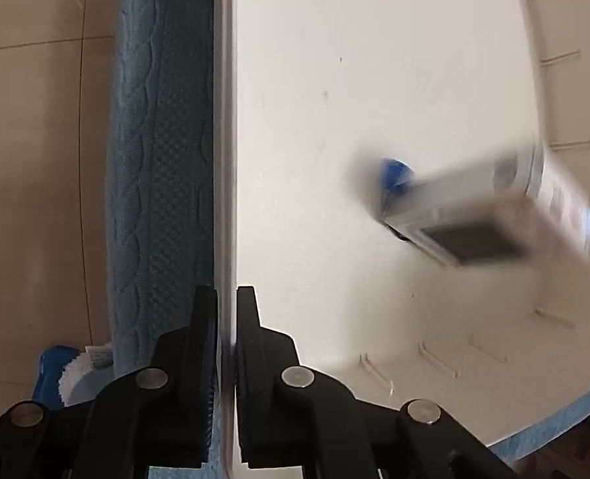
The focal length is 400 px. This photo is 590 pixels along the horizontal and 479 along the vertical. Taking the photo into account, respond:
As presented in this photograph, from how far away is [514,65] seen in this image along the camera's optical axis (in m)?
0.22

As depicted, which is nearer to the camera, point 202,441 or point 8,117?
point 202,441

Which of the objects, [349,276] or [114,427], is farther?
[349,276]

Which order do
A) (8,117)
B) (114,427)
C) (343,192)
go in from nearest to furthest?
(114,427) → (343,192) → (8,117)

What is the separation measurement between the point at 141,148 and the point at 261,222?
0.208ft

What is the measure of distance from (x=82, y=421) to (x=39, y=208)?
826 mm

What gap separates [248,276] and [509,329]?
0.18m

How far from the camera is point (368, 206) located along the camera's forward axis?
197 millimetres

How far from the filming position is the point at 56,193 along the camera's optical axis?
73.3 cm

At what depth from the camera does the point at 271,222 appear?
18.2 cm

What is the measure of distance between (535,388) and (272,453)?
0.17 meters

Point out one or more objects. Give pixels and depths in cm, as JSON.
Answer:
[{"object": "white bin", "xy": [353, 20], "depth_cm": 18.4}]

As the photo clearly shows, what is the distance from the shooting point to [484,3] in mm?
212

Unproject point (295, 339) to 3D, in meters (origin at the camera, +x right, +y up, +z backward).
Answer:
(0.001, -0.049, -0.193)

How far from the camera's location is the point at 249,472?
10.6 centimetres

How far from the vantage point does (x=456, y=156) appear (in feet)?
0.69

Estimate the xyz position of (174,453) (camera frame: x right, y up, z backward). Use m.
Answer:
(-0.022, -0.044, -0.070)

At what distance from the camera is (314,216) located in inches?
7.42
